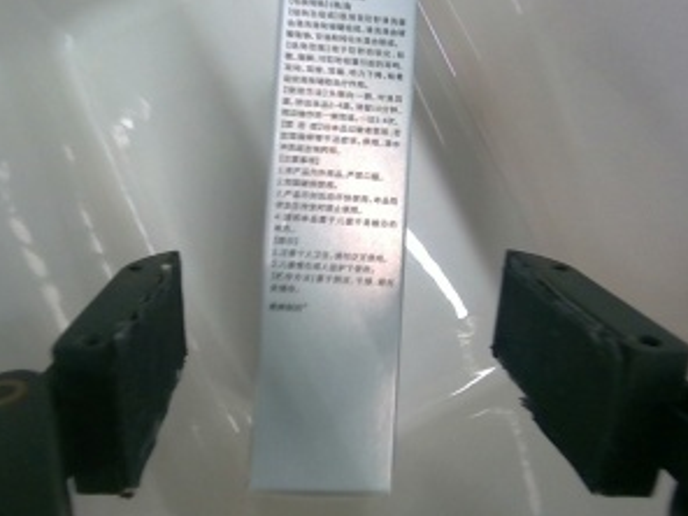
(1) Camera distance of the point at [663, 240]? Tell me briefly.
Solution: 233 millimeters from the camera.
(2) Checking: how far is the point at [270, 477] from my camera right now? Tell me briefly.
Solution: Roughly 122 millimeters.
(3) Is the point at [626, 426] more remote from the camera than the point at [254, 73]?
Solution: nope
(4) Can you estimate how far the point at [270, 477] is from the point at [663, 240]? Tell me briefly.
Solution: Roughly 201 millimeters in a straight line.
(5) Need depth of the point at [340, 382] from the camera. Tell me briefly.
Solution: Maybe 125 millimeters.
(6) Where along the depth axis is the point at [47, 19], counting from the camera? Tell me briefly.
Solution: 209 millimeters, roughly.
